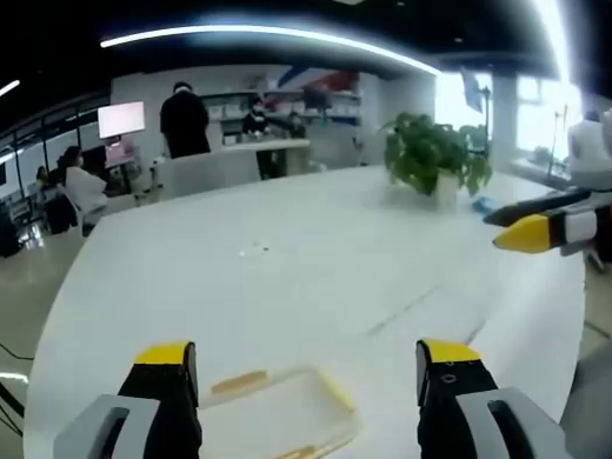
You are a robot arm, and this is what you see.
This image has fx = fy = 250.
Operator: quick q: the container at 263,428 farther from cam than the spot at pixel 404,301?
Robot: No
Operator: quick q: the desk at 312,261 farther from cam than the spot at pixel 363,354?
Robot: Yes
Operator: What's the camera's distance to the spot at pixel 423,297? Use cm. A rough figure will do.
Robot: 35 cm
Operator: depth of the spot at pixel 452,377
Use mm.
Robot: 66 mm
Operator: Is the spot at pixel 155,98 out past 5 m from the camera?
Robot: No
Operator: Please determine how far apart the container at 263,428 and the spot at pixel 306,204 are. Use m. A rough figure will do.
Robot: 0.66 m
